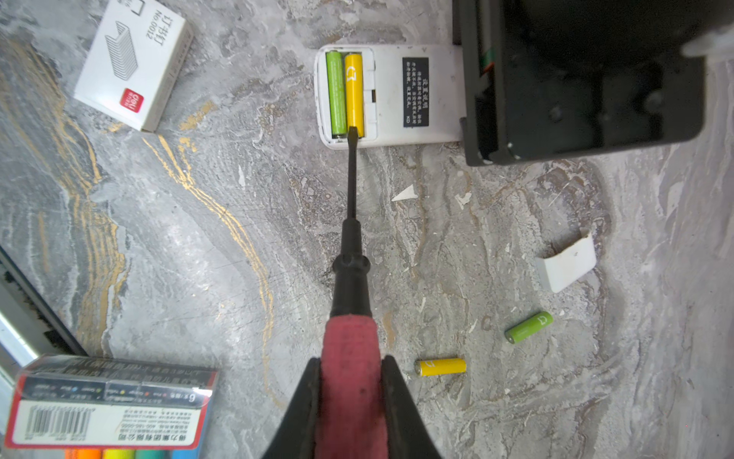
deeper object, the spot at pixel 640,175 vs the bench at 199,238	spot at pixel 640,175
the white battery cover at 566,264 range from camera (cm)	21.8
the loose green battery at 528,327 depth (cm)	22.4
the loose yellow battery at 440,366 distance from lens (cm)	20.7
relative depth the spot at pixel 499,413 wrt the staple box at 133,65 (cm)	11.7
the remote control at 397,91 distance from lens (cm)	14.9
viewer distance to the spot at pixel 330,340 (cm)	8.6
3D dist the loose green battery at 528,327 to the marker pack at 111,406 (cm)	30.1
